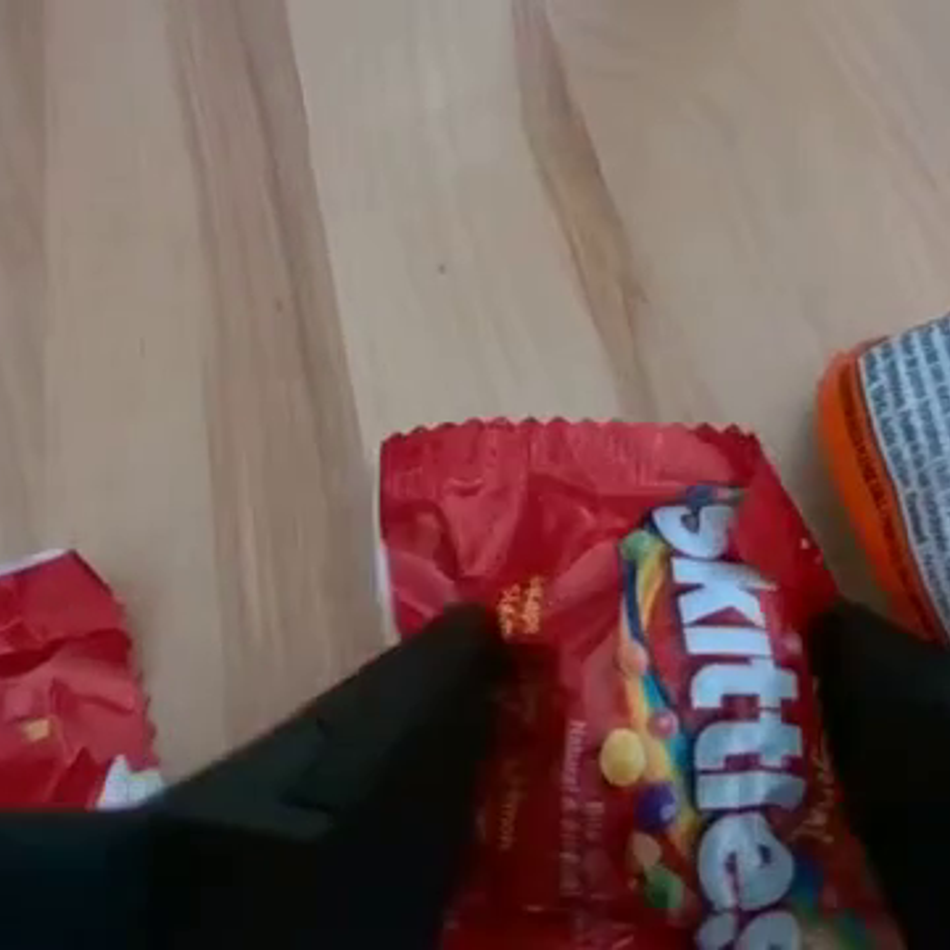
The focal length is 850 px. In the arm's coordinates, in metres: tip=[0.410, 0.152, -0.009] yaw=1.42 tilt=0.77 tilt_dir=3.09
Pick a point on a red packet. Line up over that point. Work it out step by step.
Red packet: at (597, 531)
Spot straight below the gripper: (660, 624)
Gap right in the image: about -0.006 m
Gap up in the image: about 0.006 m
Image right, in the arm's axes = (cos(yaw), sin(yaw)) = (cos(1.42), sin(1.42)) = (0.150, 0.989)
Image up, in the arm's axes = (-sin(yaw), cos(yaw)) = (-0.989, 0.150)
Move = gap right * image right + gap up * image up = -0.006 * (0.150, 0.989) + 0.006 * (-0.989, 0.150) = (-0.007, -0.005) m
Goal = tip + move = (0.410, 0.152) + (-0.007, -0.005) = (0.403, 0.147) m
Length of the move = sqrt((-0.007)^2 + (-0.005)^2) = 0.009 m
Lined up already (within 0.02 m)? 0.009 < 0.02, so yes
